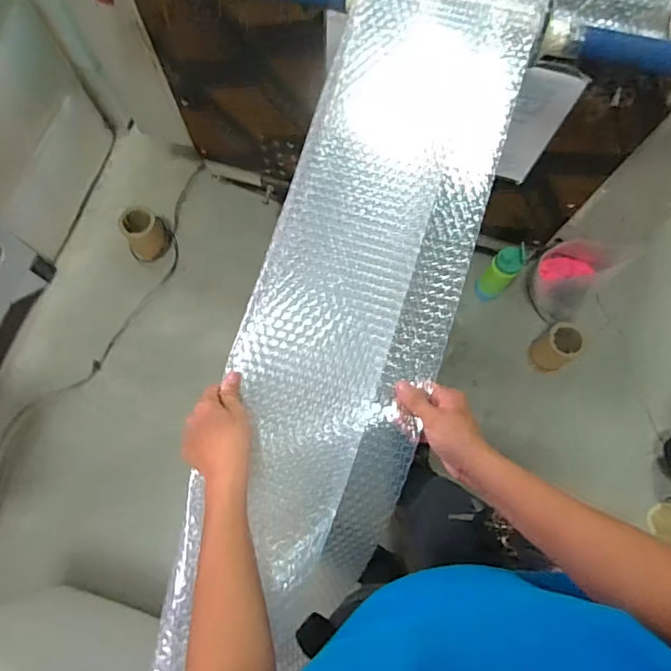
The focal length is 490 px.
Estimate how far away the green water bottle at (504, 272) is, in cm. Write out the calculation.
Edges: (523, 245), (478, 296)
Actual size ≈ 18.4 cm
Size in the image = √((523 - 478)² + (296 - 245)²) = 68 px
Depth = focal length × actual size / size in the image = 490 × 18.4 / 68 = 132.6 cm
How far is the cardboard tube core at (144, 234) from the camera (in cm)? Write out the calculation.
Edges: (133, 207), (157, 259)
Actual size ≈ 16.4 cm
Size in the image = √((157 - 133)² + (259 - 207)²) = 57 px
Depth = focal length × actual size / size in the image = 490 × 16.4 / 57 = 141.0 cm
